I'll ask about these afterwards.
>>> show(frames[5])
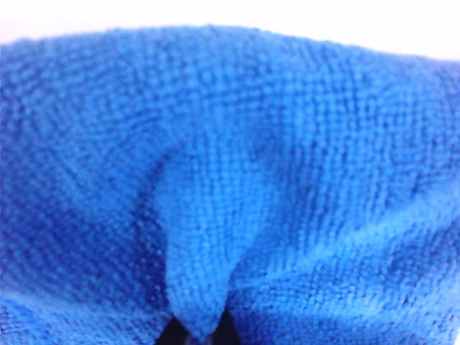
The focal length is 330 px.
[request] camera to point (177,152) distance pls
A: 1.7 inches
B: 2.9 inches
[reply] B: 2.9 inches
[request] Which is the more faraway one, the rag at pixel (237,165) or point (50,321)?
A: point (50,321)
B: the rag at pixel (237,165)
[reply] A: point (50,321)
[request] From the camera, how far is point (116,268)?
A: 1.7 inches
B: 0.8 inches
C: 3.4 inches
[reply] C: 3.4 inches
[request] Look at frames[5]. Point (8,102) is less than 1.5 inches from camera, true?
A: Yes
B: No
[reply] B: No
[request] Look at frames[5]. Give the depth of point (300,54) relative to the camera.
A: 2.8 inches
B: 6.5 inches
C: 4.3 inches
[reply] A: 2.8 inches
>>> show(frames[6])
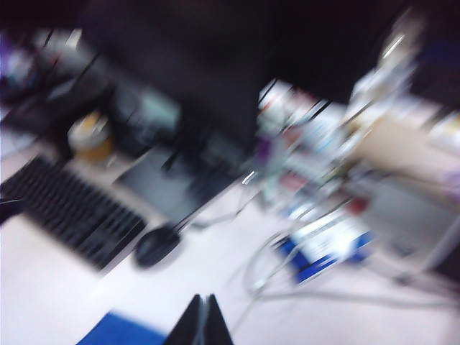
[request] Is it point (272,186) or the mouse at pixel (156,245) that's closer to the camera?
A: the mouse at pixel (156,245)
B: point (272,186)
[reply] A: the mouse at pixel (156,245)
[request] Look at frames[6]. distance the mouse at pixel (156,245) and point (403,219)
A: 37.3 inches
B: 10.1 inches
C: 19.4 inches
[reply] C: 19.4 inches
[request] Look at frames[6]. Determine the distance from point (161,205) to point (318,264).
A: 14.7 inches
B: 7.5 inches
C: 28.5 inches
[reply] A: 14.7 inches
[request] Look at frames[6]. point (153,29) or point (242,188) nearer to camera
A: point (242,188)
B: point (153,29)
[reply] B: point (153,29)
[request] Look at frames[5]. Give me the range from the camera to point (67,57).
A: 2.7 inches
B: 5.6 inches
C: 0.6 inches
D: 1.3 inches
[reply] A: 2.7 inches
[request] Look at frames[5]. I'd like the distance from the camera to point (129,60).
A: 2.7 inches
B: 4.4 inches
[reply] A: 2.7 inches
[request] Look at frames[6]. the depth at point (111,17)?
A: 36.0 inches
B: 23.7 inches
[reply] B: 23.7 inches
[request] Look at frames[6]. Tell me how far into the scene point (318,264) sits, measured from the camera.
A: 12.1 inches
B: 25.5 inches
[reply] B: 25.5 inches
